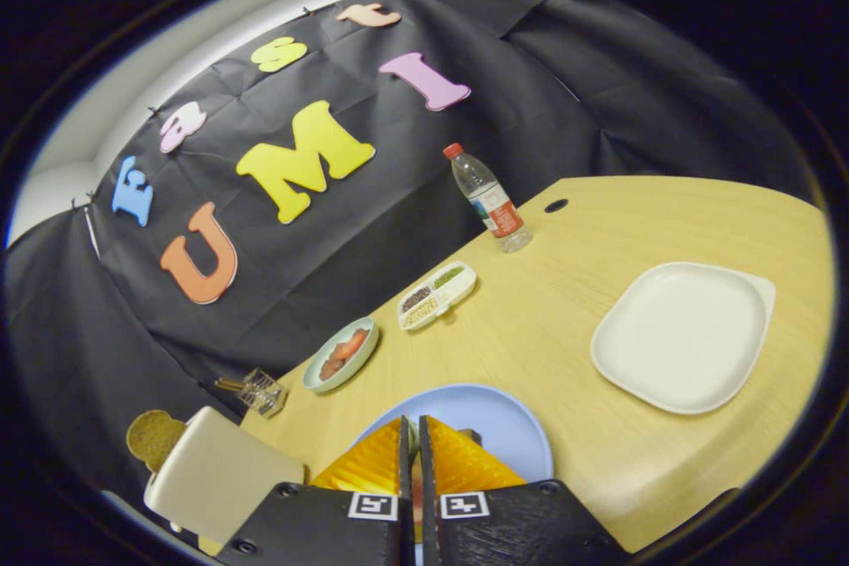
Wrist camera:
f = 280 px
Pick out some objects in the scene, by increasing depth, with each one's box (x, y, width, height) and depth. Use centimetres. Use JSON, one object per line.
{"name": "blue plate", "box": [354, 383, 200, 100], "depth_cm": 17.4}
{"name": "plastic bottle", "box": [443, 143, 89, 110], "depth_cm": 41.4}
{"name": "white divided dish", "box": [396, 261, 80, 69], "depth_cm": 47.1}
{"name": "clear glass cup", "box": [237, 369, 51, 48], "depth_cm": 52.5}
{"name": "yellow foam letter", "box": [236, 100, 139, 123], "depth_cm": 65.2}

